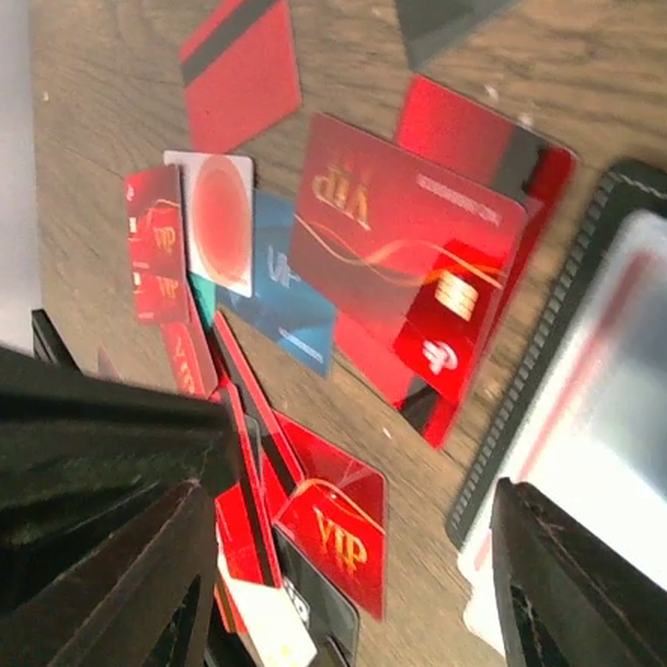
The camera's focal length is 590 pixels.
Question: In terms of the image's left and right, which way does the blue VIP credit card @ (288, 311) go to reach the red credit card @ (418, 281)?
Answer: Right

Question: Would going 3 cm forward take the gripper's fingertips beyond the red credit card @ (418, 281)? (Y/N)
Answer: N

